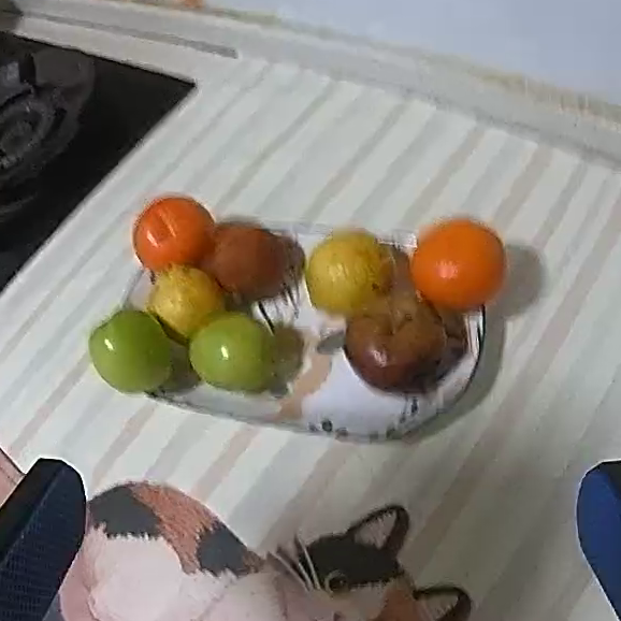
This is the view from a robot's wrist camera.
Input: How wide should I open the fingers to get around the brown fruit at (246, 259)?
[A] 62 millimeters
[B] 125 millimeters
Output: [A]
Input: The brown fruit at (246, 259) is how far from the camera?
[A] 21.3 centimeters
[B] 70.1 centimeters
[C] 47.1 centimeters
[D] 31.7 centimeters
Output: [C]
